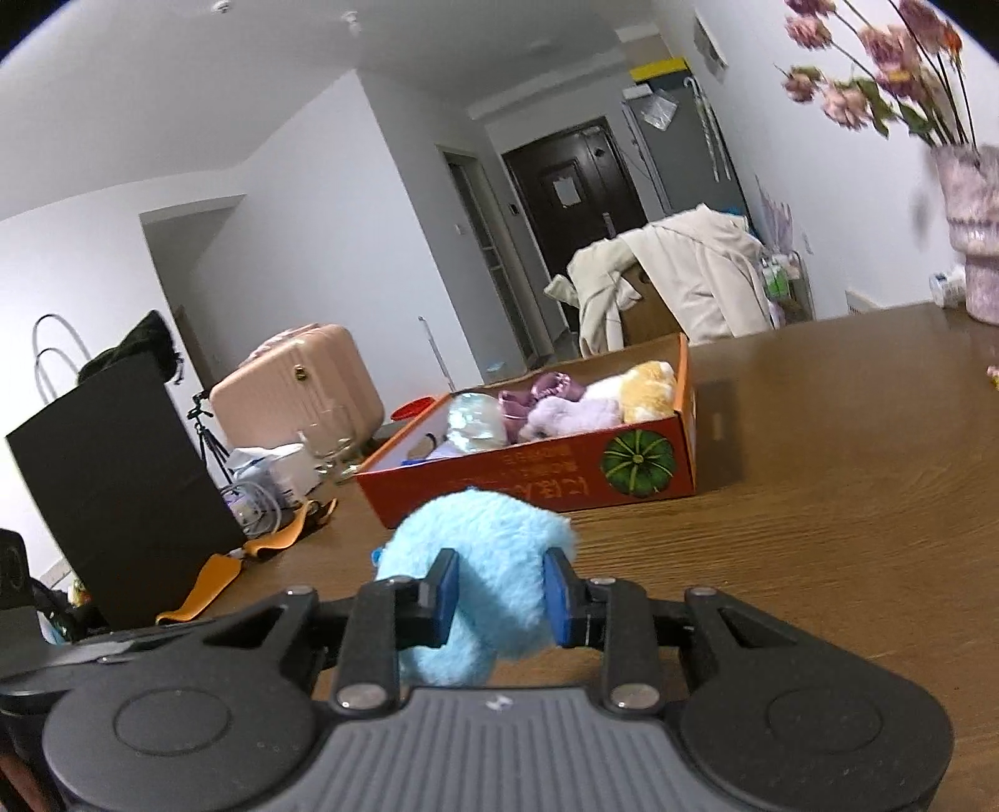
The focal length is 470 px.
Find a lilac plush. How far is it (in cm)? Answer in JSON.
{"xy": [556, 415], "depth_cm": 45.8}
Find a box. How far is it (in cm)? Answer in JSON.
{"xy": [580, 472], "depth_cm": 35.9}
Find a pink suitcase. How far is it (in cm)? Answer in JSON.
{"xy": [279, 393], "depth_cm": 74.4}
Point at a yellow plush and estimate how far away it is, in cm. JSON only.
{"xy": [647, 385], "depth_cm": 42.6}
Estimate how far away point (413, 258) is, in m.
2.79
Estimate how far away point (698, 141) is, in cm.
223.4
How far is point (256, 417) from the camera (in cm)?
77.2
